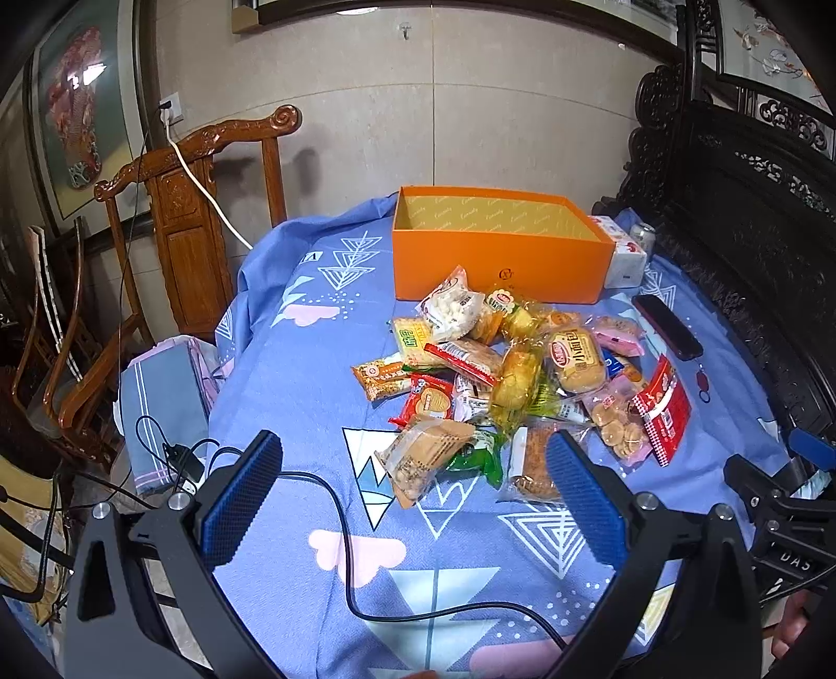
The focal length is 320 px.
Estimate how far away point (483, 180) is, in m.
0.663
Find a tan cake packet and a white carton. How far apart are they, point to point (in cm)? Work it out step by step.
Tan cake packet: at (425, 446), depth ~ 26.1 cm
White carton: at (628, 260), depth ~ 46.5 cm
Gap in the image plane ~ 43.9 cm
Depth gap = 46.5 - 26.1 = 20.4 cm
Distance = sqrt(gap in the image plane**2 + depth gap**2) = sqrt(43.9**2 + 20.4**2) = 48.4 cm
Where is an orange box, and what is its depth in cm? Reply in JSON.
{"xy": [535, 241], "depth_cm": 40.3}
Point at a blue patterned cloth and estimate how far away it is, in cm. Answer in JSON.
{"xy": [314, 305], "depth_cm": 48.5}
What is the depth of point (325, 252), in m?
0.612
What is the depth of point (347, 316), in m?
0.463
